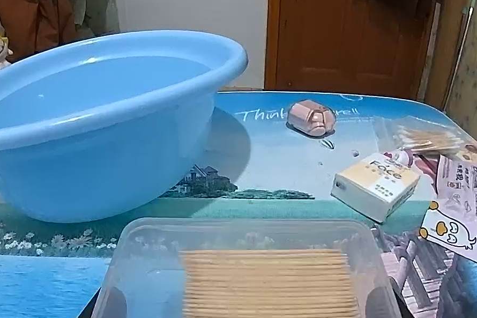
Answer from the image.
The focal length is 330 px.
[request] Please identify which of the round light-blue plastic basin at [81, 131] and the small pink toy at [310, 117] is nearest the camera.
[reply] I'd say the round light-blue plastic basin.
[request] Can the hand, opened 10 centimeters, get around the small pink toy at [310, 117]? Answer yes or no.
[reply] Yes.
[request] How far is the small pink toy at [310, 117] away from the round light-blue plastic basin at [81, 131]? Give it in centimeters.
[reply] approx 22 centimeters
